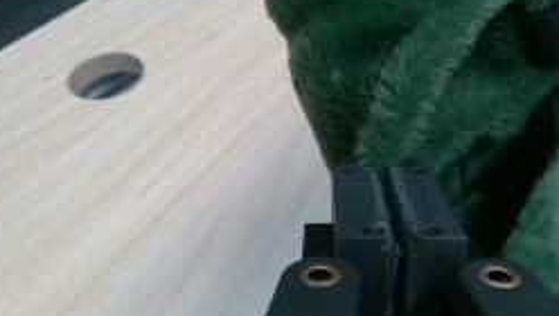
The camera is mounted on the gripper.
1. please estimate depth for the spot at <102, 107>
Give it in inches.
12.9 inches, roughly.
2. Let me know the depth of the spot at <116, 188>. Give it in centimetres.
28.2 centimetres or so.
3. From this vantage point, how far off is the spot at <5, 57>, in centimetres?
The depth is 37.1 centimetres.
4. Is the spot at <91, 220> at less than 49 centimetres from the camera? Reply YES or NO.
YES
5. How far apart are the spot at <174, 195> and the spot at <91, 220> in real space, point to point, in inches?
Around 1.7 inches.
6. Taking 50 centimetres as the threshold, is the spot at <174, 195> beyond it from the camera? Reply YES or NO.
NO
